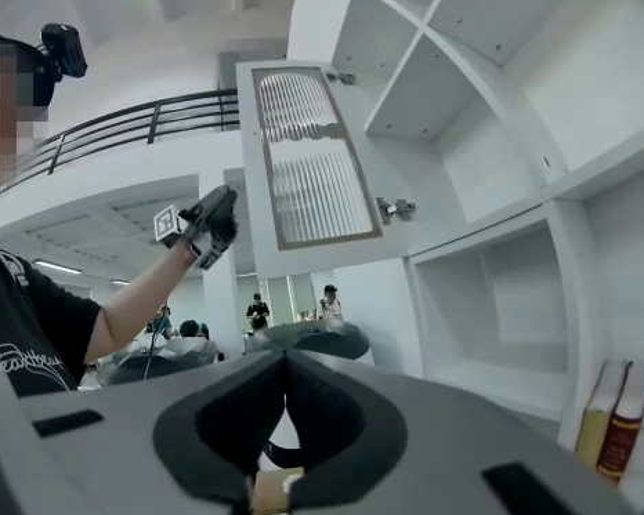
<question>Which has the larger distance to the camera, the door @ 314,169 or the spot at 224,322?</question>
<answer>the spot at 224,322</answer>
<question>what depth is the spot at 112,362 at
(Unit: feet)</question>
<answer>approx. 1.7ft</answer>
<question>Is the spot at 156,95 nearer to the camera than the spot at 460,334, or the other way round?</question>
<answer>the spot at 460,334</answer>
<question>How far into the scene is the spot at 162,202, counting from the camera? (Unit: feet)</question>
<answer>approx. 6.9ft</answer>
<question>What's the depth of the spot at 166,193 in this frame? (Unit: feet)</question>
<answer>approx. 6.6ft</answer>
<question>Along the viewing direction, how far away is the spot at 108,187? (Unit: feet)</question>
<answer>approx. 4.2ft</answer>
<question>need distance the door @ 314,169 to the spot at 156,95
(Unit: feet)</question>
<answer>approx. 10.9ft</answer>
